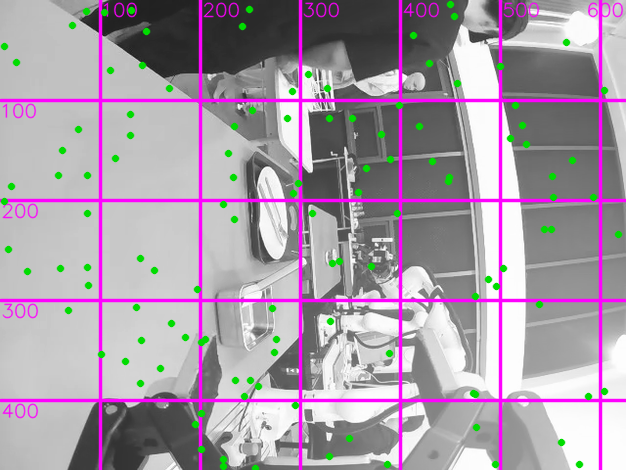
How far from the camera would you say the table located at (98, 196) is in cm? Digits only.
36
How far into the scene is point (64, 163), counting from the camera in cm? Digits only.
31
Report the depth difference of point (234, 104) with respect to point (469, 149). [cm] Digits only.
-170
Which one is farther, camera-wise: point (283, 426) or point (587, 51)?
point (587, 51)
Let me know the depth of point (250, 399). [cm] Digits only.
107
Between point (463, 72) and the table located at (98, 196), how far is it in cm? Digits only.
525
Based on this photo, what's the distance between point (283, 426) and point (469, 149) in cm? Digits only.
452
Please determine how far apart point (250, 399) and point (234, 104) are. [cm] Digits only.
243
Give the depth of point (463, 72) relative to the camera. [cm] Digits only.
439
